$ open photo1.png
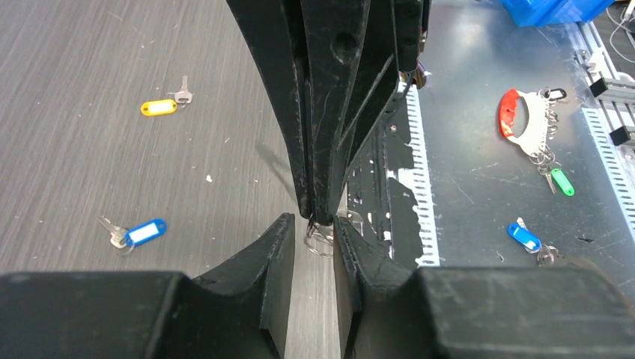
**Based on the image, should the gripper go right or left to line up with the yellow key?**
Left

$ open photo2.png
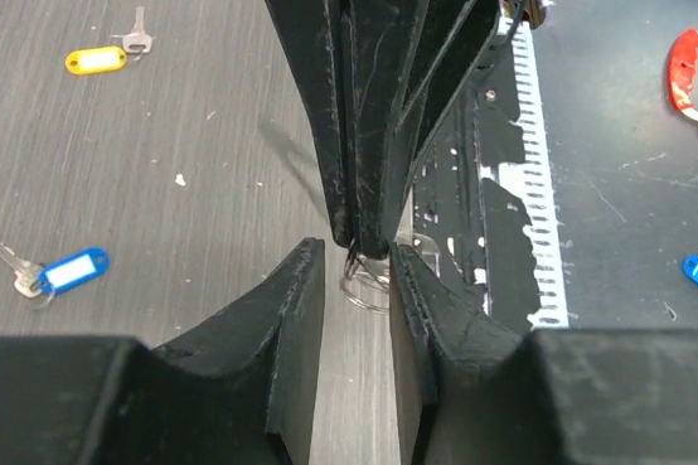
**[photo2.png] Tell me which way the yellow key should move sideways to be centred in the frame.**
Right

